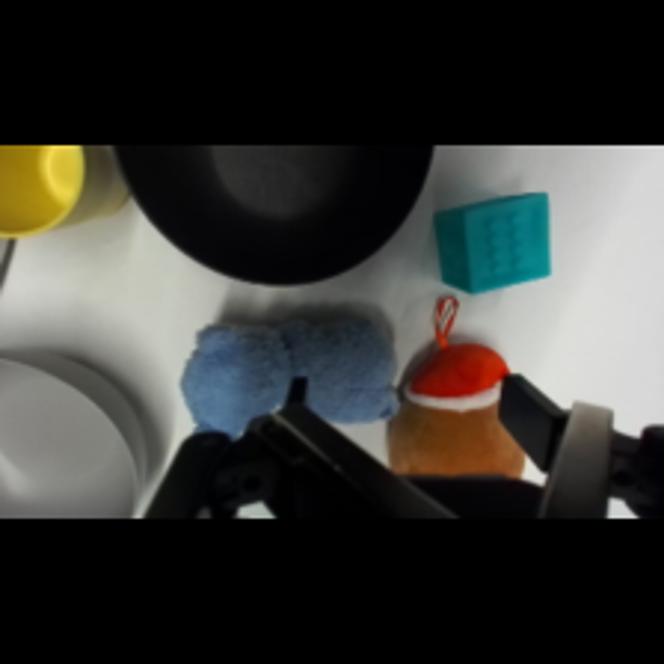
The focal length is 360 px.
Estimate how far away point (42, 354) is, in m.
0.24
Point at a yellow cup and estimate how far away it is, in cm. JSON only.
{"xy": [42, 188], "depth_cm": 23.6}
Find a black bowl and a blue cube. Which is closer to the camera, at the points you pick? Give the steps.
Black bowl: at (274, 214), depth ≈ 25.6 cm
Blue cube: at (493, 244), depth ≈ 22.8 cm
Compare the depths: 22.8 < 25.6
Closer to the camera: blue cube
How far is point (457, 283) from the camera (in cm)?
25.1
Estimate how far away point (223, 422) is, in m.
0.22
